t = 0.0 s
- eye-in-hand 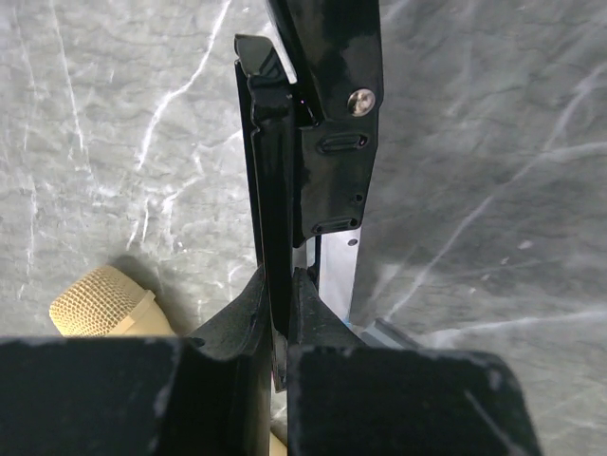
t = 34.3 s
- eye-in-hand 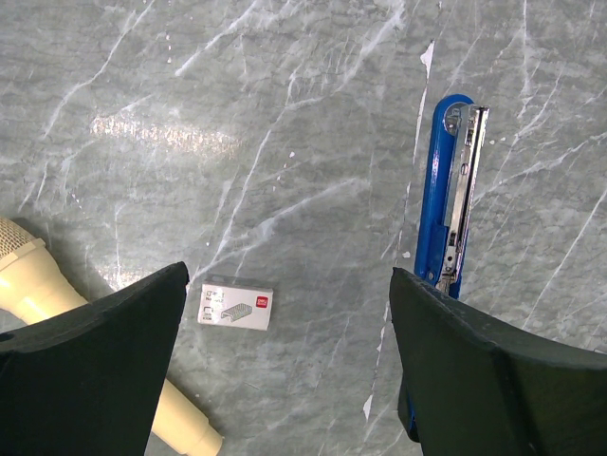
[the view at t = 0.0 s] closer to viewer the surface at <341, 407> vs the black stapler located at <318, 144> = the surface at <341, 407>
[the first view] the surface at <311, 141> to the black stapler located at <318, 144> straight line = 2mm
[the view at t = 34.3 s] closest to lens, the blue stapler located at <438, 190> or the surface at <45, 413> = the surface at <45, 413>
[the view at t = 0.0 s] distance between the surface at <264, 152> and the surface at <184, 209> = 124mm
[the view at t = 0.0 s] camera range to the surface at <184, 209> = 189mm
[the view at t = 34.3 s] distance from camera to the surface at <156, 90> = 269mm
